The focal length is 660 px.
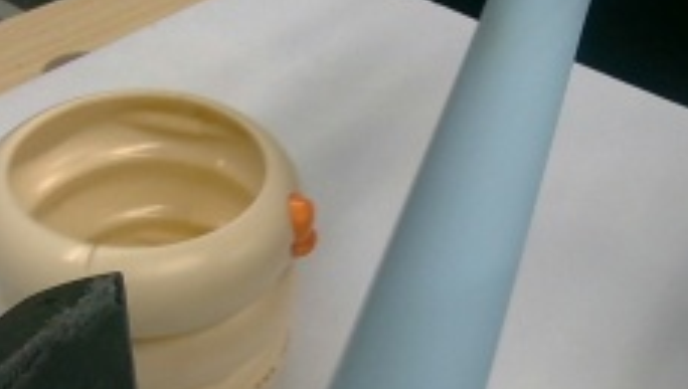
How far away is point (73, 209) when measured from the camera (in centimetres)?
25.6

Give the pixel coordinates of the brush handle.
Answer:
[457,221]

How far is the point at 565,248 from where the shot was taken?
0.36m

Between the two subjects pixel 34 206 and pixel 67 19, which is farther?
pixel 67 19

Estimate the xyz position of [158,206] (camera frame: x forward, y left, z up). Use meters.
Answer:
(0.269, 0.074, -0.005)

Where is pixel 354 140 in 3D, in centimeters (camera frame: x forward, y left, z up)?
(40.9, -0.7, 3.3)

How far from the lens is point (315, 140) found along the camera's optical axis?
0.40m

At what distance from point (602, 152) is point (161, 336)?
338 mm

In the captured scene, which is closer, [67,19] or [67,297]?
[67,297]

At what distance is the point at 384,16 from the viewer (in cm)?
53.5

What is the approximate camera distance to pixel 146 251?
18.9cm

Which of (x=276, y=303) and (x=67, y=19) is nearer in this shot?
(x=276, y=303)

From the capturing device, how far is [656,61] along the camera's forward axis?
0.70m

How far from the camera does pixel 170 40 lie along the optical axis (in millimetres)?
463

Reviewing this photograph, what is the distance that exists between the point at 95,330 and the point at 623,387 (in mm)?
284

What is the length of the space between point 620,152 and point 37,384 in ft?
1.44

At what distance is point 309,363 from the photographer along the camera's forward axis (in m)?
0.28

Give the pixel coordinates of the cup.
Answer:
(140, 239)

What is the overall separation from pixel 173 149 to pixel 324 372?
4.41 inches
